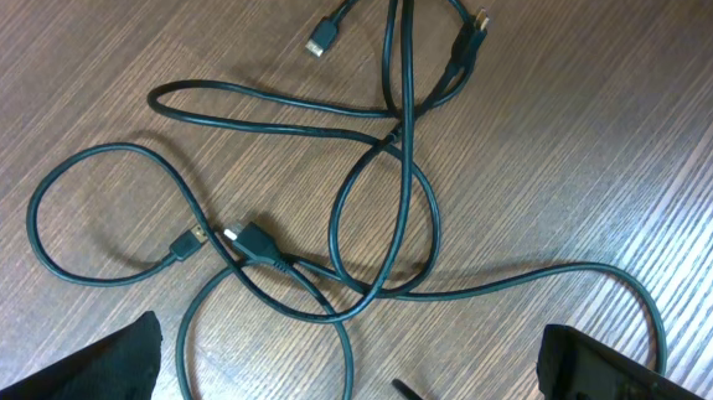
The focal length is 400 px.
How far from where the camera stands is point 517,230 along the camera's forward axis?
0.28m

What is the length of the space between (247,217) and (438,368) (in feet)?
0.56

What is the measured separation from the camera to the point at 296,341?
0.28 meters

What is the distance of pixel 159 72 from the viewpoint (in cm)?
31.4

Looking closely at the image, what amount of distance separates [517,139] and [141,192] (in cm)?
28.2

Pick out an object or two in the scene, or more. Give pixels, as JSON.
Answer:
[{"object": "cables", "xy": [389, 138]}]

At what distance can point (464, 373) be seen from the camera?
274mm

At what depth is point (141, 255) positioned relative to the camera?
0.30 meters

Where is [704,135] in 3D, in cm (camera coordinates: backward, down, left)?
(-28.4, -4.6, -24.9)

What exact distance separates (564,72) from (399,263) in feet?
0.61

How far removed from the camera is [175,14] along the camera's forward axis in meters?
0.32

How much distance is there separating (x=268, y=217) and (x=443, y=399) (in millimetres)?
175

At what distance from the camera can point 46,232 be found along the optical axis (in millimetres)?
303

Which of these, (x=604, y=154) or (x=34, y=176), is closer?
(x=604, y=154)

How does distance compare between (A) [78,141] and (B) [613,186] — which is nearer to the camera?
(B) [613,186]

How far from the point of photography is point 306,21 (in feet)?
1.02

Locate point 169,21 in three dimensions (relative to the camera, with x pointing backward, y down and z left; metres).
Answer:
(-0.319, -0.143, 0.150)
